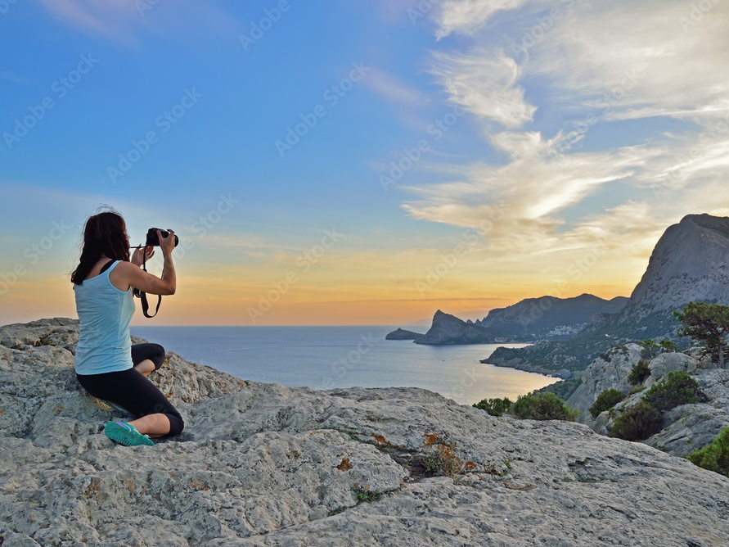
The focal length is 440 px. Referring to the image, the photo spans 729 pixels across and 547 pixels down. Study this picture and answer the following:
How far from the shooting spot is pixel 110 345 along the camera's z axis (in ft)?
15.8

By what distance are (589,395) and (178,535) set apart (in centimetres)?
4964

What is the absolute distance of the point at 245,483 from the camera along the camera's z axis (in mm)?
3625

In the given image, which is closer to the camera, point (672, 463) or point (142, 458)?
point (142, 458)

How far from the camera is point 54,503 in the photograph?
3.22 metres

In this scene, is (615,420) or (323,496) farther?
(615,420)

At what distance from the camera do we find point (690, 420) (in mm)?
17913

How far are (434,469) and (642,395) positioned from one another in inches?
1065

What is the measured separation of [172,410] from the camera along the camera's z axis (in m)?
4.83

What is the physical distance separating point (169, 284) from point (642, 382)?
39.4m

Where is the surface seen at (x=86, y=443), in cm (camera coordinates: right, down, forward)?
(-260, 159, 418)

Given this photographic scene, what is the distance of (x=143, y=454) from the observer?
398cm

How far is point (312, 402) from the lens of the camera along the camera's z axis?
17.1 ft

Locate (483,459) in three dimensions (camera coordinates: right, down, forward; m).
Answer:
(1.24, 1.95, 4.62)

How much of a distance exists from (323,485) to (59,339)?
17.0 feet

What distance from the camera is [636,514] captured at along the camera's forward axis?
152 inches

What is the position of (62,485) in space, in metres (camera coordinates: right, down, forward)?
(-2.26, 1.59, 3.36)

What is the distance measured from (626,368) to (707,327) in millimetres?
13029

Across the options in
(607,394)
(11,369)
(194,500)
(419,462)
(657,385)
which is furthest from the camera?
(607,394)

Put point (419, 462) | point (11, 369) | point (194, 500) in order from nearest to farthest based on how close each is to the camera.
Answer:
point (194, 500) → point (419, 462) → point (11, 369)

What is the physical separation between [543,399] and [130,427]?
1999 centimetres

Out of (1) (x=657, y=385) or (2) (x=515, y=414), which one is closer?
(2) (x=515, y=414)

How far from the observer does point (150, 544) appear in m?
2.95
